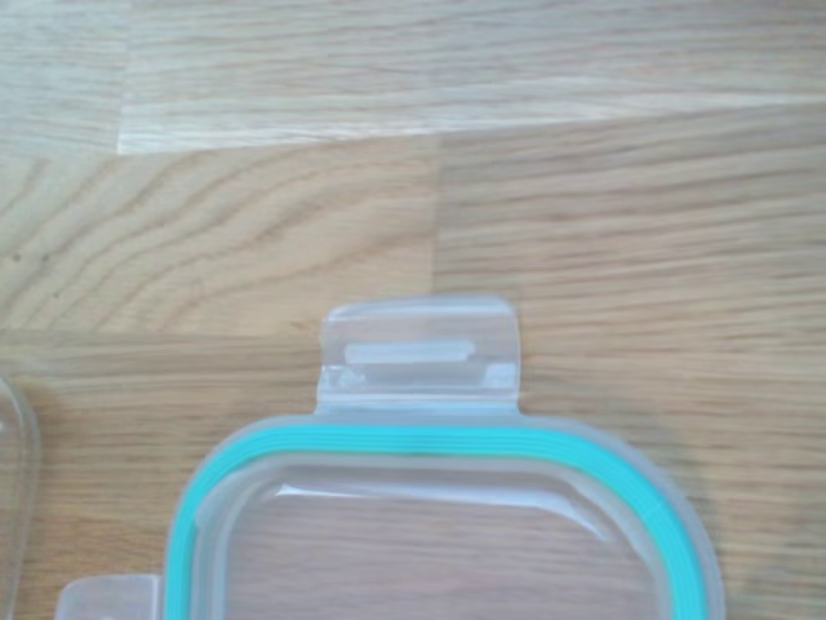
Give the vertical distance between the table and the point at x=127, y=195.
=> 0.0 centimeters
